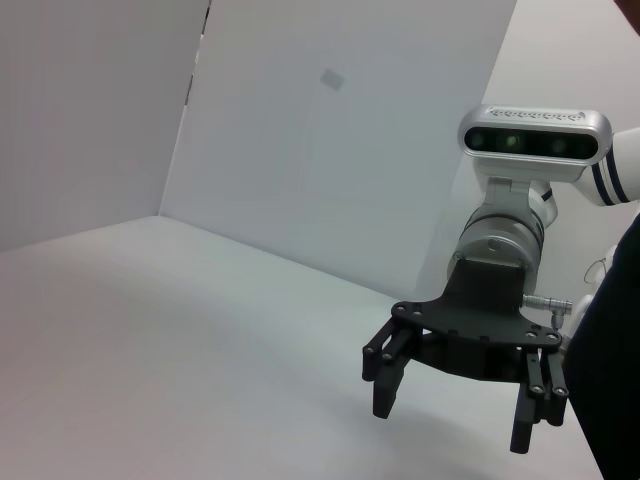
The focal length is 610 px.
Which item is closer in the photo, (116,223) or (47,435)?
(47,435)

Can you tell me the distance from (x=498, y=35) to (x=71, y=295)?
61.2cm

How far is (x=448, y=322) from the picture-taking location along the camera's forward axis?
1.285 ft

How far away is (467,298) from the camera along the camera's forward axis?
16.67 inches

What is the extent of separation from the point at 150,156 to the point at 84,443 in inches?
21.47

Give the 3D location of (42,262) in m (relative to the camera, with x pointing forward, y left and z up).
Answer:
(0.627, 0.276, -0.020)

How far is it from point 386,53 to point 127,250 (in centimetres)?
43.1

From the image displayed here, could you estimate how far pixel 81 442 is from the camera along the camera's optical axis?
0.380 metres

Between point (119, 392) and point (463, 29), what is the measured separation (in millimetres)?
632

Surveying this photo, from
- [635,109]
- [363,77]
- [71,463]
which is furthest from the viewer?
[635,109]

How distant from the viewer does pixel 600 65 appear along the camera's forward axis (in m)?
1.599

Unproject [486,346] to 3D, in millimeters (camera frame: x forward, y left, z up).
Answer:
(370, -105, -63)

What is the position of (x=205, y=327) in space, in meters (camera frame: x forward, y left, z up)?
(0.591, 0.104, -0.082)

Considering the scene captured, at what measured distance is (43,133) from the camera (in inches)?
24.78

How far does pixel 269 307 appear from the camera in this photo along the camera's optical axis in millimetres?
690

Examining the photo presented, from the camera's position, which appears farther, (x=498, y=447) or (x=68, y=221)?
(x=68, y=221)

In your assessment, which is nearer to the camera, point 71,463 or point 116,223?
point 71,463

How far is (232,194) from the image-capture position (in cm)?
91.4

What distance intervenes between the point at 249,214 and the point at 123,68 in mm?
280

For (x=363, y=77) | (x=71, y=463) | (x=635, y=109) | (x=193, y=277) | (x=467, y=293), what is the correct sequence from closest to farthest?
1. (x=71, y=463)
2. (x=467, y=293)
3. (x=193, y=277)
4. (x=363, y=77)
5. (x=635, y=109)

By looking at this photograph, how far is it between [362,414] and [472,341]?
0.175m

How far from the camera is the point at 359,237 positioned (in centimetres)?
88.2

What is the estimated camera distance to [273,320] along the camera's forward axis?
658 millimetres
